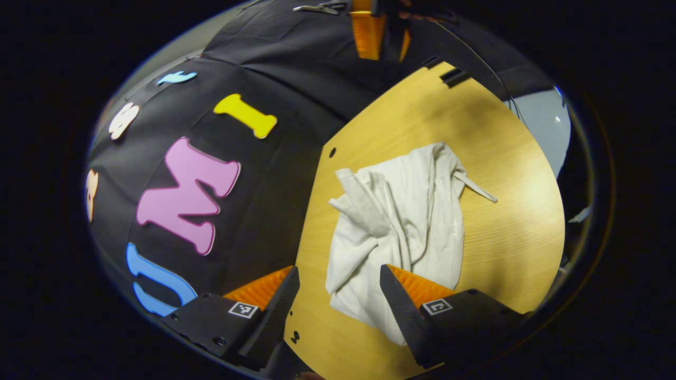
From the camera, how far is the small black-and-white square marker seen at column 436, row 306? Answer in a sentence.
The distance from the camera to the small black-and-white square marker seen at column 436, row 306 is 0.052 m.
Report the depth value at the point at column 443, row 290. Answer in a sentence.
The distance from the camera to the point at column 443, row 290 is 0.073 m.
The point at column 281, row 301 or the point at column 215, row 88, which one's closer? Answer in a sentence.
The point at column 215, row 88 and the point at column 281, row 301 differ in depth, and the closer of them is the point at column 281, row 301.
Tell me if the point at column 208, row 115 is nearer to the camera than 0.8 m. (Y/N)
Y
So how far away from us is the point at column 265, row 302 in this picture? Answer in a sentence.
Seen from the camera, the point at column 265, row 302 lies at a depth of 0.069 m.
